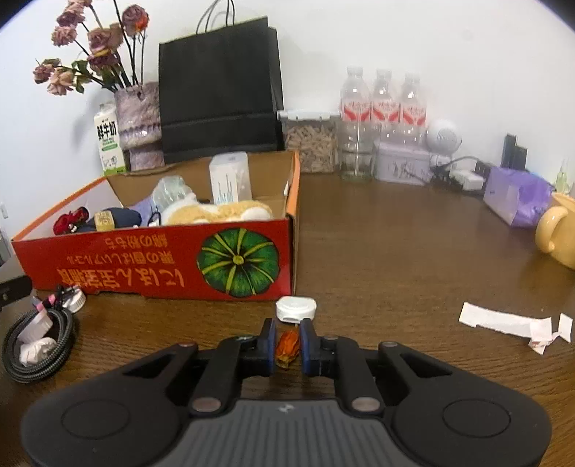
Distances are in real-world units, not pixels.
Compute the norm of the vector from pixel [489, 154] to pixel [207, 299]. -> In the real scene, pixel [489, 154] and pixel [207, 299] are separated by 70.9 cm, point to point.
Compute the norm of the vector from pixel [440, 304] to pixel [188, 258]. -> In the real scene, pixel [440, 304] and pixel [188, 258] are separated by 20.0 cm, point to point.
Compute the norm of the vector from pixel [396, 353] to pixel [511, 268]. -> In the real scene, pixel [396, 353] and pixel [511, 268] are separated by 25.9 cm, point to point.
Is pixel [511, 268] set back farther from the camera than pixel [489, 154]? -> no
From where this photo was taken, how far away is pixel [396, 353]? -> Looking through the camera, pixel [396, 353] is about 7.8 cm away.
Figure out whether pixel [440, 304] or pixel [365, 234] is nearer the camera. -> Between pixel [365, 234] and pixel [440, 304], the one more in the foreground is pixel [440, 304].
